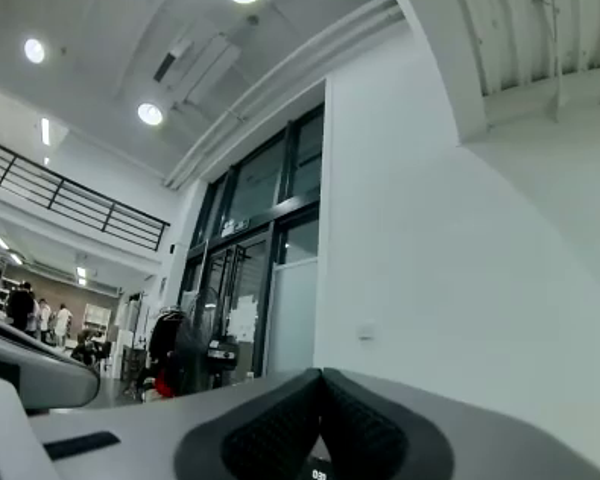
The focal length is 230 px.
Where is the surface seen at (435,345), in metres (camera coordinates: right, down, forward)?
(0.683, 0.534, 0.976)

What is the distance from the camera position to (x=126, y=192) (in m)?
4.850

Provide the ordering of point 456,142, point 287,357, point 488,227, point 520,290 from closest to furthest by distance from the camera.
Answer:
point 520,290
point 488,227
point 456,142
point 287,357

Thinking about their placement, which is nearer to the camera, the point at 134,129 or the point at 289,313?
the point at 289,313

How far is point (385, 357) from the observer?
3.683ft

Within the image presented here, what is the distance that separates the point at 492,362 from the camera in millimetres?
762

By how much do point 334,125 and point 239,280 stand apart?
7.318 feet

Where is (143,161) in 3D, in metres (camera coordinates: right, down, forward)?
(-4.059, -2.055, 5.288)

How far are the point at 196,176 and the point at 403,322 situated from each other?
5.353m

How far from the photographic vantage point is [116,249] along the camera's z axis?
4.379 meters

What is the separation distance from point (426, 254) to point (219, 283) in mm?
2744

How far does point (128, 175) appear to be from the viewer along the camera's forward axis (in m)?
4.944

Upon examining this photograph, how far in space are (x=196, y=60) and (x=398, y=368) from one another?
5.066 meters

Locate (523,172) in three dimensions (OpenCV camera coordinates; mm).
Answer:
(1261, -416, 950)

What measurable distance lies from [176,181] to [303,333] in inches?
204.46

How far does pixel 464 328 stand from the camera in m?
0.914

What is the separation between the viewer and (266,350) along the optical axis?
2.193m

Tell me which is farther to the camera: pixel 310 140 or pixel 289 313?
pixel 310 140

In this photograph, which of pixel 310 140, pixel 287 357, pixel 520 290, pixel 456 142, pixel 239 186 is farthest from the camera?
pixel 239 186

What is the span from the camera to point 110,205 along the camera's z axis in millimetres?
4539

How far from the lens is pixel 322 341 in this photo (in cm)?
142.8

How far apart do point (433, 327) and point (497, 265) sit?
46.3 centimetres

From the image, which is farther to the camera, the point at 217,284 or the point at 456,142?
the point at 217,284
